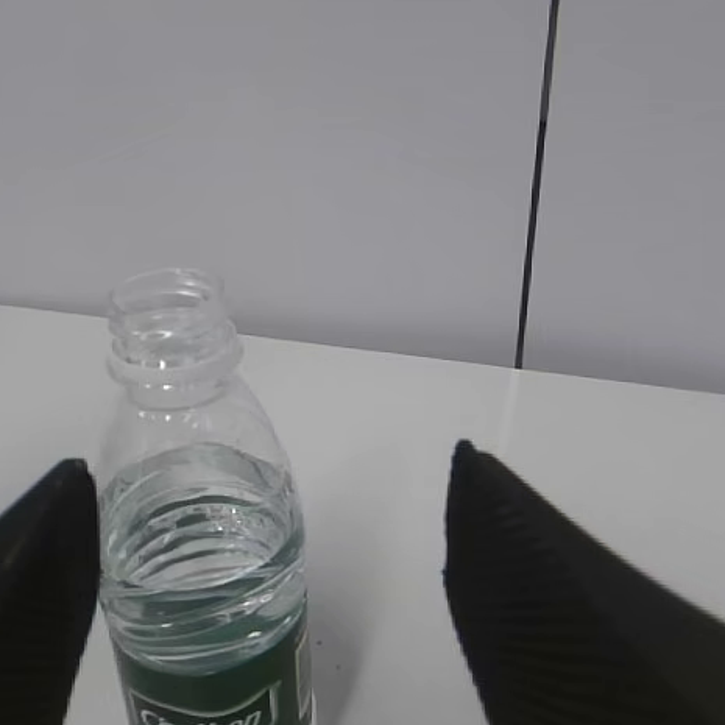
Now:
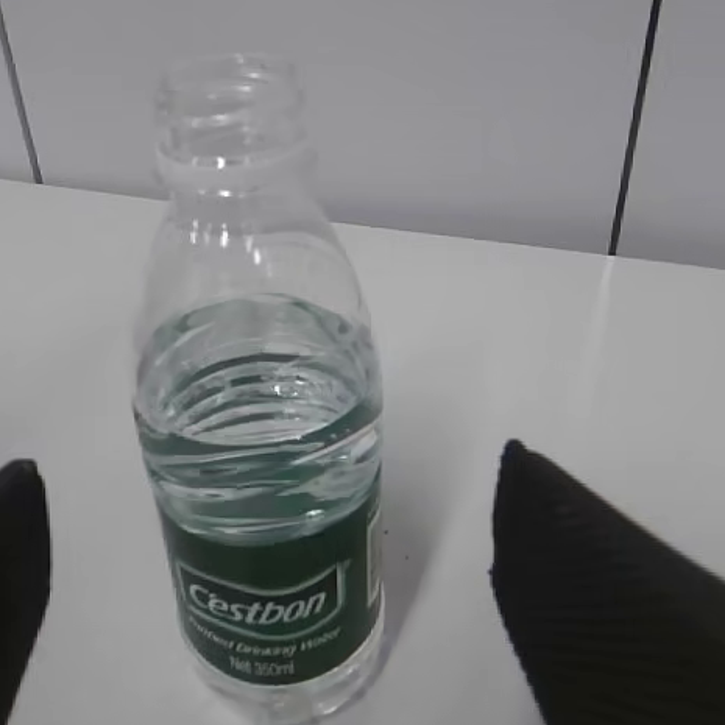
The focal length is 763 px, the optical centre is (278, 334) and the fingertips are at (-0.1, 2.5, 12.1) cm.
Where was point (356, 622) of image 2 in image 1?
out of view
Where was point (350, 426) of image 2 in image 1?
[282, 561]
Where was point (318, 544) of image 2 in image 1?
[255, 668]
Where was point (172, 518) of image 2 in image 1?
[124, 651]
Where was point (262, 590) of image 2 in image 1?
[206, 712]
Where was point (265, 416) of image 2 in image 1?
[208, 552]
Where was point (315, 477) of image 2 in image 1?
[252, 607]
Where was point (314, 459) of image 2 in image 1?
[250, 590]
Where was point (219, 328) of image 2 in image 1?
[165, 477]
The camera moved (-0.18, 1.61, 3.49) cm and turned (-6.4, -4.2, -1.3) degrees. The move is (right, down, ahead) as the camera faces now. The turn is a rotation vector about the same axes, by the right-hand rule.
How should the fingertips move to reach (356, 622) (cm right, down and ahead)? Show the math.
Match in image 1: out of view, so can't triangulate
Depth by eye ≈ 20.3 cm
Right of the camera = (x − centre x) × depth / focal length = (356 − 278) × 20.3 / 763 = 2.1 cm
Down from the camera = (y − centre y) × depth / focal length = (622 − 334) × 20.3 / 763 = 7.7 cm
Offset = (right, down, depth) − fingertips = (2.1, 7.7, 20.3) − (-0.1, 2.5, 12.1) = (2.2, 5.2, 8.2) cm
Between the fingers? no
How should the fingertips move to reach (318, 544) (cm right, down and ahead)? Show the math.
Match in image 1: (255, 668)
Lens distortion: small, but the point shifts too little to triangulate reliably
Depth by eye ≈ 18.0 cm
Right of the camera = (x − centre x) × depth / focal length = (318 − 278) × 18.0 / 763 = 0.9 cm
Down from the camera = (y − centre y) × depth / focal length = (544 − 334) × 18.0 / 763 = 5.0 cm
Offset = (right, down, depth) − fingertips = (0.9, 5.0, 18.0) − (-0.1, 2.5, 12.1) = (1.0, 2.5, 5.9) cm
Between the fingers? no
